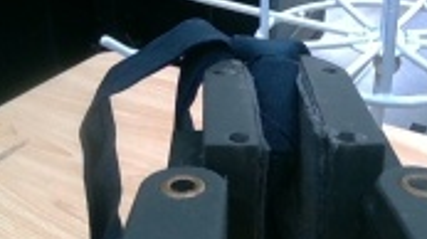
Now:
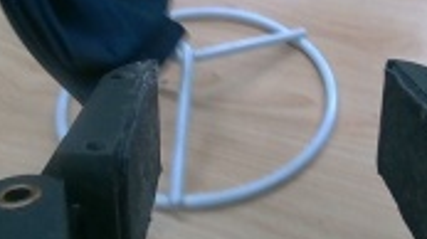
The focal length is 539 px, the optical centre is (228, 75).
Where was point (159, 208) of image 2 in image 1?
out of view
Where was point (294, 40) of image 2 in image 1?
out of view
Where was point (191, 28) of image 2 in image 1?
out of view
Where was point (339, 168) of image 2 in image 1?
out of view
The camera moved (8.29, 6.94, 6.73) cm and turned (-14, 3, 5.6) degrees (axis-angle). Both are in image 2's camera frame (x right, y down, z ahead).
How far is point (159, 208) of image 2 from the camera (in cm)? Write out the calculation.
Match in image 1: out of view, so can't triangulate
Depth by eye ≈ 22.0 cm
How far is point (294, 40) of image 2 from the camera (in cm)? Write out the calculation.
Match in image 1: out of view, so can't triangulate
Depth by eye ≈ 29.0 cm
